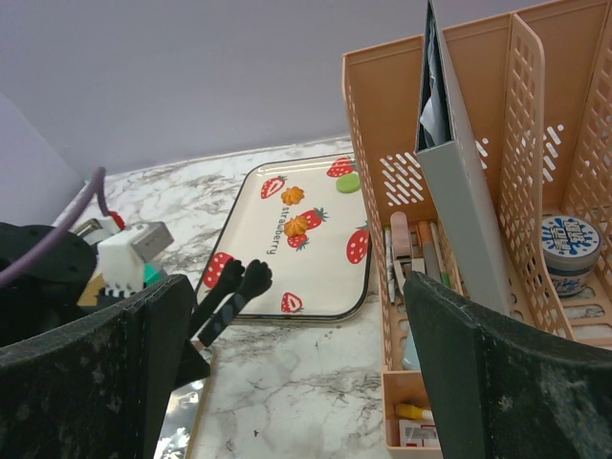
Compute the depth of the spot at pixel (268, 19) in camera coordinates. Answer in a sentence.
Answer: The spot at pixel (268, 19) sits about 65.0 cm away.
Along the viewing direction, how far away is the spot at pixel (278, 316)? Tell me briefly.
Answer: Around 50.3 cm.
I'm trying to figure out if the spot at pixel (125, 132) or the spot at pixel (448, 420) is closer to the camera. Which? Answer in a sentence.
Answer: The nearer one is the spot at pixel (448, 420).
